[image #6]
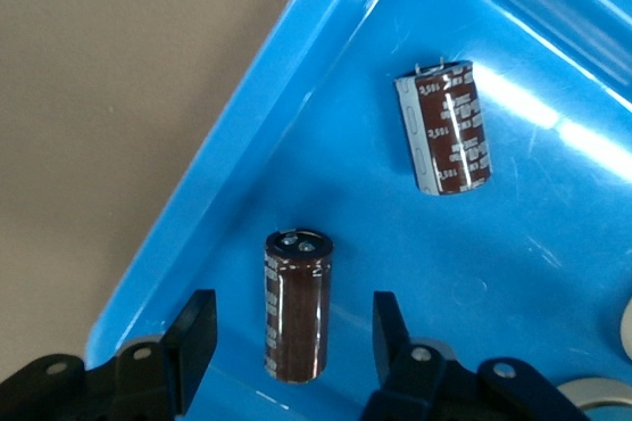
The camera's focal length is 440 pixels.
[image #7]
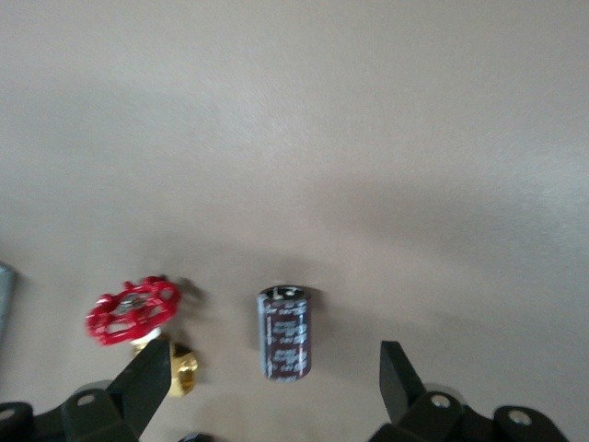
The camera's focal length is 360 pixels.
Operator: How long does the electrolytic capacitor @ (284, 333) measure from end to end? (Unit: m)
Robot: 0.053
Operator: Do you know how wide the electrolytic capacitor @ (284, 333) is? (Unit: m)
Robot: 0.028
